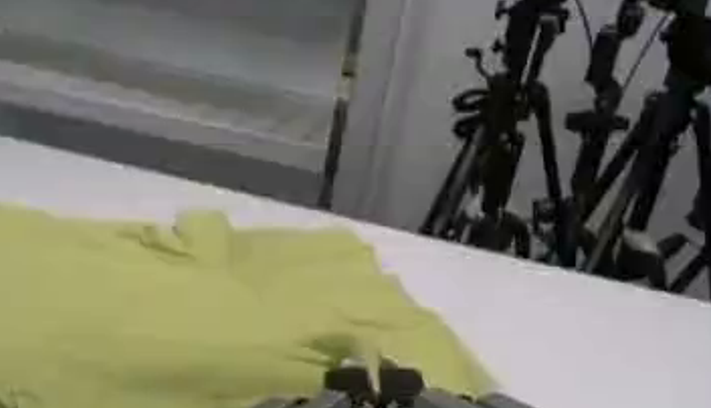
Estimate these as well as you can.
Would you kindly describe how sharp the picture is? The picture is rather blurry, with little fine detail visible.
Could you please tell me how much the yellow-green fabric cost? Sorry, the photo can't tell me that.
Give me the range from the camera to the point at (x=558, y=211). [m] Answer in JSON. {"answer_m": 1.114}
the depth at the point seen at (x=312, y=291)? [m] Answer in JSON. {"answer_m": 0.420}
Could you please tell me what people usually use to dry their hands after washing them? A towel, usually.
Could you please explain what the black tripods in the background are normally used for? Tripods are normally used to hold cameras or other equipment steady.
